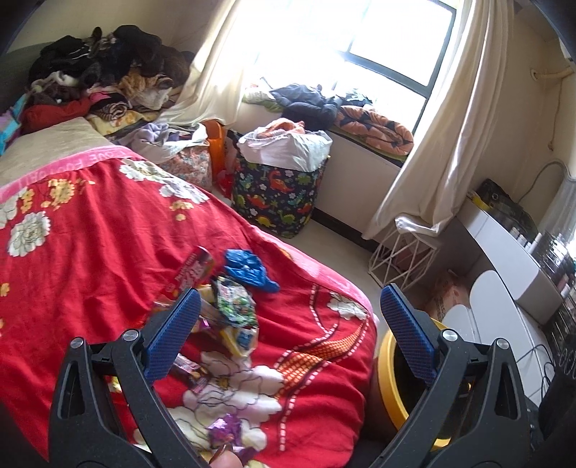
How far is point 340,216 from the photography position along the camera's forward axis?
1.569 meters

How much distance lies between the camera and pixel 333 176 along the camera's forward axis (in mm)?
1463

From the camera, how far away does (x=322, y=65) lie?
1747 mm

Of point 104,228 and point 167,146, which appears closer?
point 104,228

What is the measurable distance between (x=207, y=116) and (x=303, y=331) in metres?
1.570

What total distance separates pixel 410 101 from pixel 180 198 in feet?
6.933

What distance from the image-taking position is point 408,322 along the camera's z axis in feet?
0.262

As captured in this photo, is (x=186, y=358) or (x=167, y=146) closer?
(x=186, y=358)

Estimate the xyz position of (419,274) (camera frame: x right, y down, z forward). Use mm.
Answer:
(834, 286, 1211)

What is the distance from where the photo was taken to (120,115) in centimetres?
99.4

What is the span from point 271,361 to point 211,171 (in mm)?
1450

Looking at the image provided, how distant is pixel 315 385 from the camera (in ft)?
0.677

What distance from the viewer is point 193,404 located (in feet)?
0.472

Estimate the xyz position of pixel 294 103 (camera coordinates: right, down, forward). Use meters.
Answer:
(0.048, -0.862, 1.347)

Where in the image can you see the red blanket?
(89, 252)

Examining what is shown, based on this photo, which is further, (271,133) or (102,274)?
(271,133)

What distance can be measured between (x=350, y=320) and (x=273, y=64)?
2.307m

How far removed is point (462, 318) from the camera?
0.630 m
